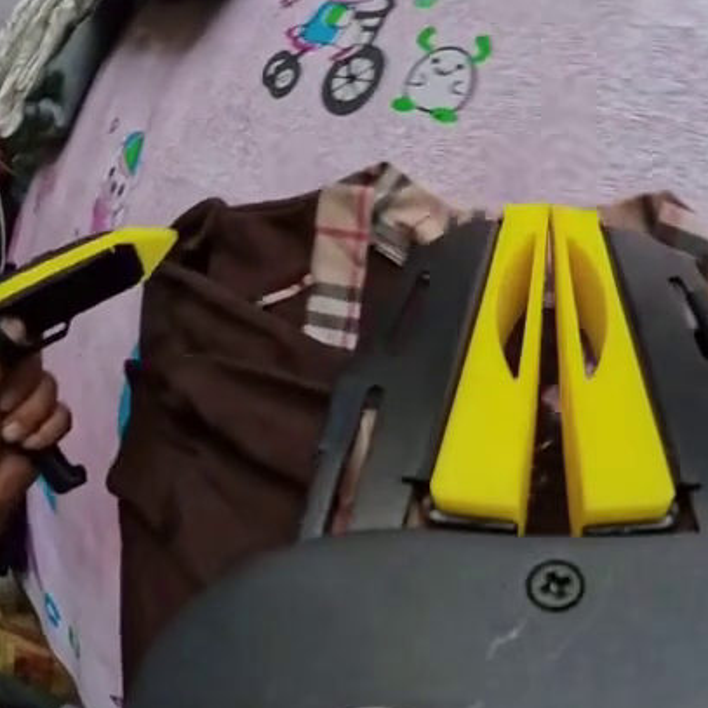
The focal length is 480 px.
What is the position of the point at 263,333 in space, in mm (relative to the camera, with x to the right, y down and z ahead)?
(-58, -12, 323)

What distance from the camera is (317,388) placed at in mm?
283

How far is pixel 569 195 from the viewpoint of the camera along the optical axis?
213mm

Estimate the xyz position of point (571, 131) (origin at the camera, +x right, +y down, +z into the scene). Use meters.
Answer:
(0.108, -0.113, 0.213)

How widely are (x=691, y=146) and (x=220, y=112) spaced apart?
0.398 meters

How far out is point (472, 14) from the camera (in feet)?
0.838

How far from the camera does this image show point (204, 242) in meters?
0.378

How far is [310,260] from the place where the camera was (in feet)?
1.019

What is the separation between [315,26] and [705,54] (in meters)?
0.310

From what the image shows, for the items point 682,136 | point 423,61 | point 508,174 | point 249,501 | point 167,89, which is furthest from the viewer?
point 167,89

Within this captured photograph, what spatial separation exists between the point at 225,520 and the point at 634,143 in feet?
1.177

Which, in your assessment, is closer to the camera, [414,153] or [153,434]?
[414,153]

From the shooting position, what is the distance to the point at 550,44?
22.1cm

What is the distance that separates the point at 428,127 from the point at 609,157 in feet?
0.381

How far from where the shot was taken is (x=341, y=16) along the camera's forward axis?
33.6cm

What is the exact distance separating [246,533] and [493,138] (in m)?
0.304

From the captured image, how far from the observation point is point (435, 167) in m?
0.266

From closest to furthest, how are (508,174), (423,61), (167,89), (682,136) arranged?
1. (682,136)
2. (508,174)
3. (423,61)
4. (167,89)

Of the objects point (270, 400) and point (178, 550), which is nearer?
point (270, 400)

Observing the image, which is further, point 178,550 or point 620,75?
point 178,550

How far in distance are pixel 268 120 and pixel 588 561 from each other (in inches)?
15.49

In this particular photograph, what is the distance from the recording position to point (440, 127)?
0.873ft

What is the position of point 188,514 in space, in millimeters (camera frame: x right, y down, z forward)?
(-130, 123, 377)
